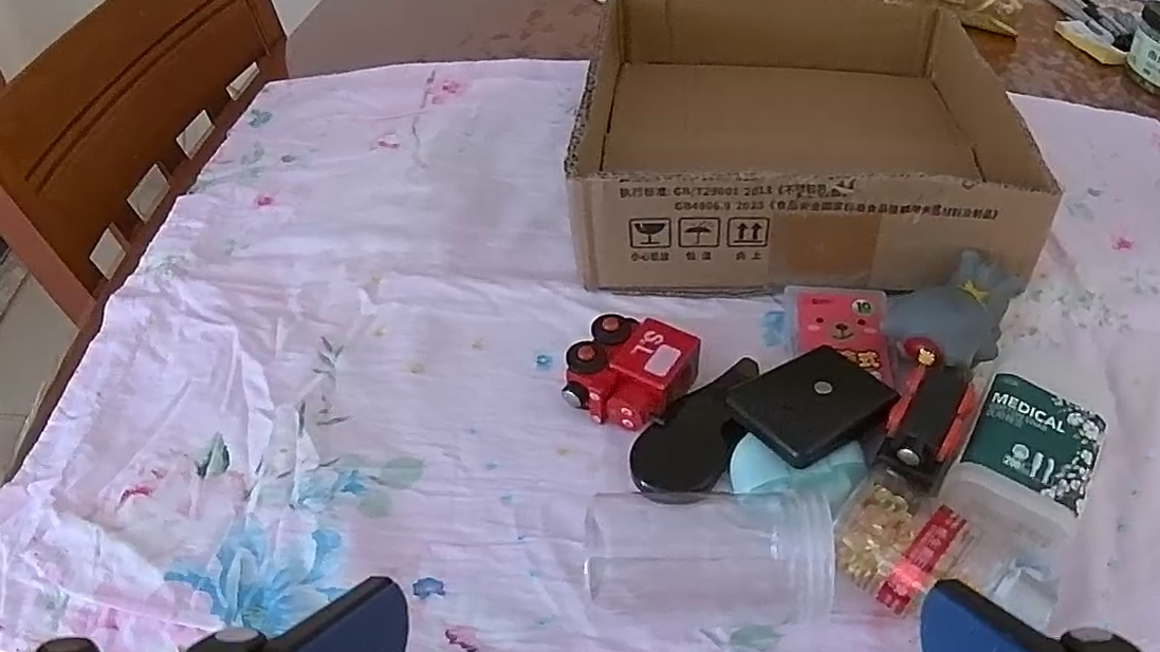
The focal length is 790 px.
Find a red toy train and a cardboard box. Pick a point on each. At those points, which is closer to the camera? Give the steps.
Red toy train: at (630, 369), depth ≈ 34.8 cm
Cardboard box: at (754, 140), depth ≈ 48.6 cm
Depths: 34.8 < 48.6
Closer: red toy train
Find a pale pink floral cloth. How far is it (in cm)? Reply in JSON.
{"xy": [313, 397], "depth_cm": 36.7}
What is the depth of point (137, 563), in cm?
30.6
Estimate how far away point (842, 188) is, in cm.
35.7
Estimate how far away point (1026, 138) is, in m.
0.390
